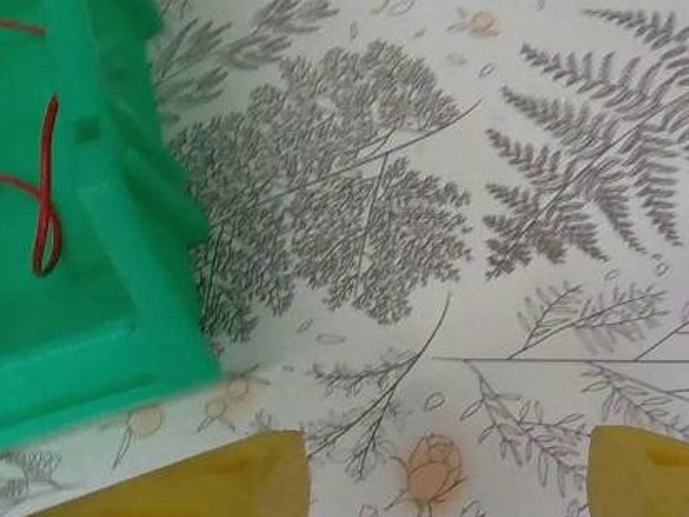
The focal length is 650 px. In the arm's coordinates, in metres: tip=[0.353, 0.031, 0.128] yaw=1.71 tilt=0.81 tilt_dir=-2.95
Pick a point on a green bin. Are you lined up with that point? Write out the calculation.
Green bin: at (119, 229)
Where the gripper would land if it went straight down: (466, 462)
Error right in the picture ~ -0.079 m
Error up in the picture ~ 0.053 m
Picture right, in the arm's axes = (cos(yaw), sin(yaw)) = (cos(1.71), sin(1.71)) = (-0.139, 0.990)
Picture up, in the arm's axes = (-sin(yaw), cos(yaw)) = (-0.990, -0.139)
Move = error right * picture right + error up * picture up = -0.079 * (-0.139, 0.990) + 0.053 * (-0.990, -0.139) = (-0.041, -0.086) m
Target = tip + move = (0.353, 0.031) + (-0.041, -0.086) = (0.312, -0.055) m
Distance to move = sqrt((-0.041)**2 + (-0.086)**2) = 0.095 m
Lined up (within 0.02 m)? 0.095 >= 0.02, so no
